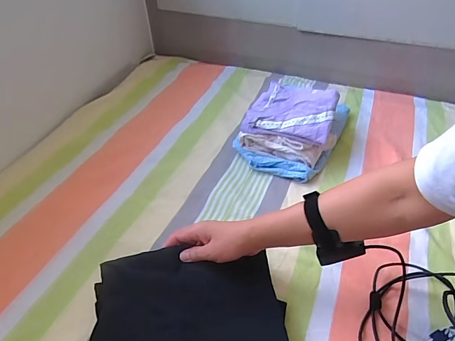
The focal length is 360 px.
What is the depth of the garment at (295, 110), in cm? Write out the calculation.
Endpoints: (249, 108), (332, 121)
Actual span ≈ 19.2 cm
Span in pixels = √((332 - 249)² + (121 - 108)²) = 84 px
Distance = focal length × actual span / span in pixels = 360 × 19.2 / 84 = 82.3 cm
